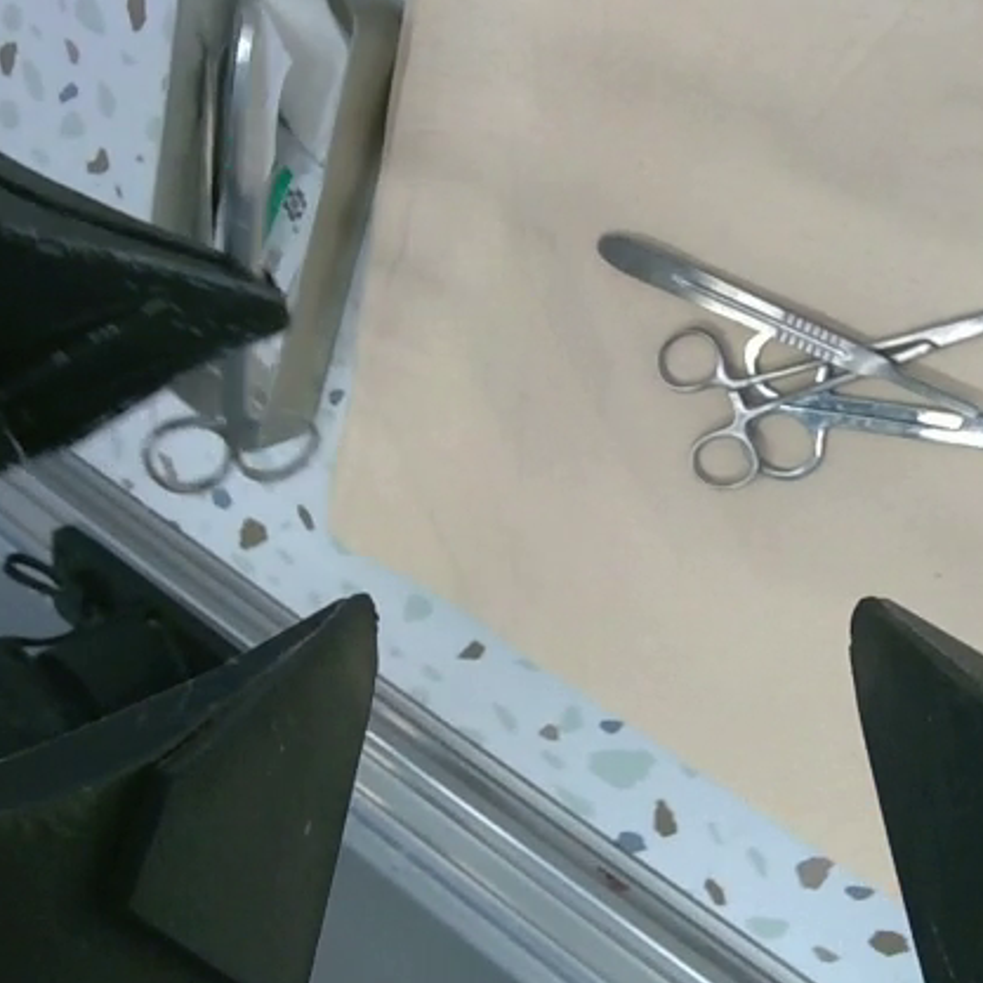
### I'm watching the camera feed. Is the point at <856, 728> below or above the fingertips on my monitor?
Below

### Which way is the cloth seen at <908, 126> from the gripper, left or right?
Right

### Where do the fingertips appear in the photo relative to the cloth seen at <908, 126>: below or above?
Below

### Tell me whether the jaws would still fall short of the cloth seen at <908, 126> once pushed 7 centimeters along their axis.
Yes

